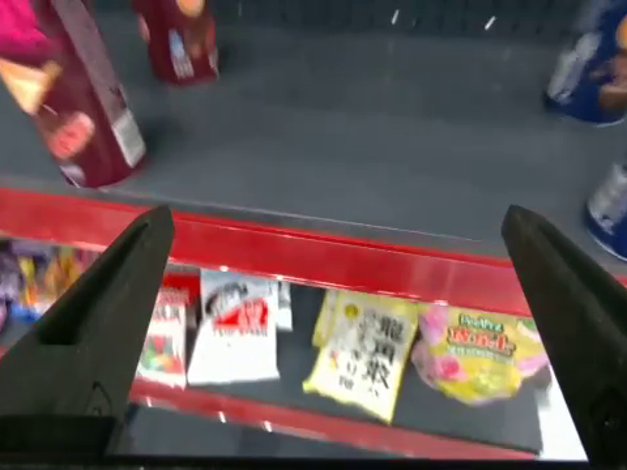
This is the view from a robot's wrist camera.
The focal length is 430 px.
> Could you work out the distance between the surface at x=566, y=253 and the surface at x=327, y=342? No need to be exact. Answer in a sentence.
It comes to 59 centimeters.
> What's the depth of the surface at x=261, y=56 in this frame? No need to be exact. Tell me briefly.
Maybe 45 centimeters.
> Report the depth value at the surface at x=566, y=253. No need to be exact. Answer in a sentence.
The camera is 10 centimeters from the surface at x=566, y=253.
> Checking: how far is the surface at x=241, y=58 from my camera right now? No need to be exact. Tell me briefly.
45 centimeters, roughly.
